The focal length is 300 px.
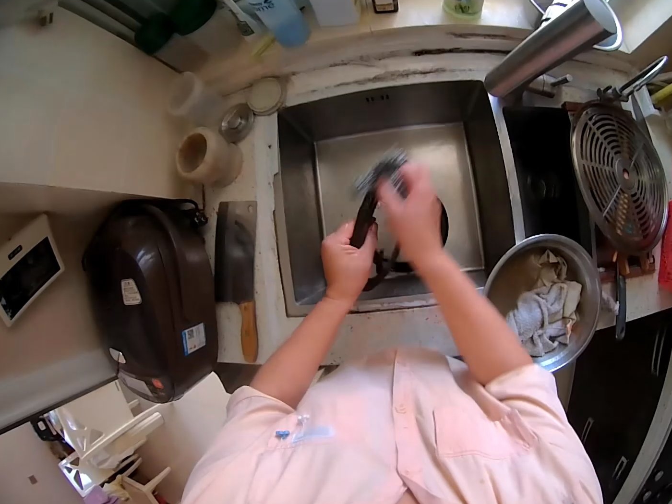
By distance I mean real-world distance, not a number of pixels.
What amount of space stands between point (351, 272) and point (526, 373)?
0.821ft

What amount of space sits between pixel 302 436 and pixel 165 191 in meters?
0.473

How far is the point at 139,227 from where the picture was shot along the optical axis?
40.6cm

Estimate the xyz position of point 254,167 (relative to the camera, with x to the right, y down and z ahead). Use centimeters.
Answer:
(-16.1, -16.5, 54.8)

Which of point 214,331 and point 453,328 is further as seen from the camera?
point 214,331

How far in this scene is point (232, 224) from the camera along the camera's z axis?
0.562 metres

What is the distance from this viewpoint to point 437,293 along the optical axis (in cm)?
33.1

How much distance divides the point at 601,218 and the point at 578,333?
0.209 m

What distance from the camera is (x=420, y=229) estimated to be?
0.330m

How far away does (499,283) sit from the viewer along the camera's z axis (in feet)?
1.418

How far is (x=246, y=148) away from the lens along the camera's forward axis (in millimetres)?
556

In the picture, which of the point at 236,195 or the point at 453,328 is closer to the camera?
the point at 453,328

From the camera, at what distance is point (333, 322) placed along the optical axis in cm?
37.2

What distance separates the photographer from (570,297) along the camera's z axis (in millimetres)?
384

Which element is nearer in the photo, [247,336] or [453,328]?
[453,328]

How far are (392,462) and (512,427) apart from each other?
125mm

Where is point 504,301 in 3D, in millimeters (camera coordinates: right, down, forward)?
(284, 82, 435)

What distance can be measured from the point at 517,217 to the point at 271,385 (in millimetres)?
471

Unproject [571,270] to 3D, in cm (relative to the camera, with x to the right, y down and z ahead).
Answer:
(39.8, 2.7, 38.3)

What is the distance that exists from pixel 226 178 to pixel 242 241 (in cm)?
12.8

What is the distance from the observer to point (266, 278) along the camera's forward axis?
21.45 inches
